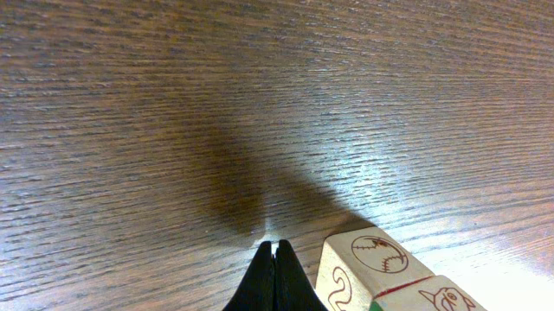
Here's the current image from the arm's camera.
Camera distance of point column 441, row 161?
5.0 in.
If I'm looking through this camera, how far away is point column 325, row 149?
The depth is 3.9 in.
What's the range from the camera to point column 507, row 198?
About 6.3 in from the camera.
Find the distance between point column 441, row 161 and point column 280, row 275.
About 3.8 in.
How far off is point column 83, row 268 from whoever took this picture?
It's roughly 3.2 in from the lens.
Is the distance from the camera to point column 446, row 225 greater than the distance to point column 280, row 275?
Yes.
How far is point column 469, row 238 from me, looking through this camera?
Close to 6.4 in.
